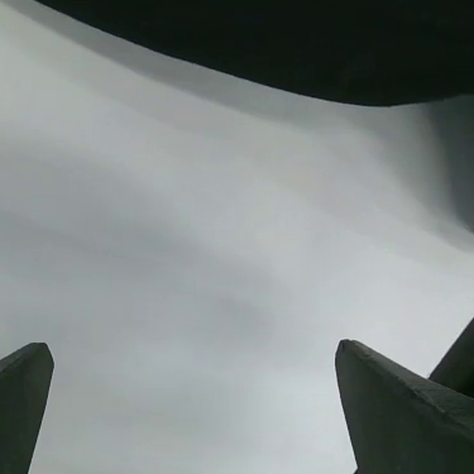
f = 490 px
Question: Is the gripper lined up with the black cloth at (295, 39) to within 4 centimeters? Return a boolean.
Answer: False

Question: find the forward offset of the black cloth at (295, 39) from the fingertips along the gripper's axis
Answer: Approx. 8.2 centimeters

